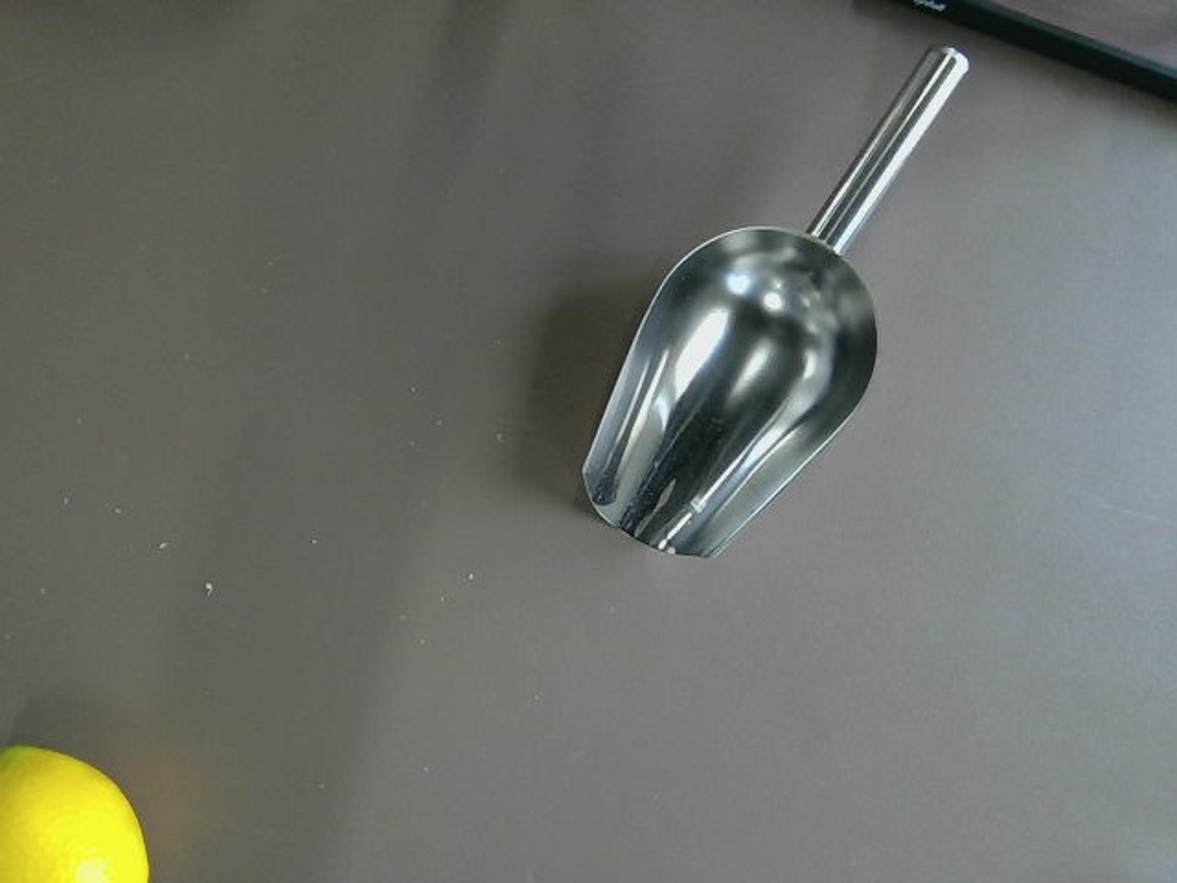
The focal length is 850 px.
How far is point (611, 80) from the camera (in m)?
0.388
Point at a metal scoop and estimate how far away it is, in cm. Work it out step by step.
Pixel: (749, 359)
Edges: (702, 247), (874, 333)
Size in the image = √((874 - 702)² + (333 - 247)²) = 192 px
Real size ≈ 8.0 cm
Depth = focal length × real size / size in the image = 850 × 8.0 / 192 = 35.4 cm
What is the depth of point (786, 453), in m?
0.362
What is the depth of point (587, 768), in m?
0.379
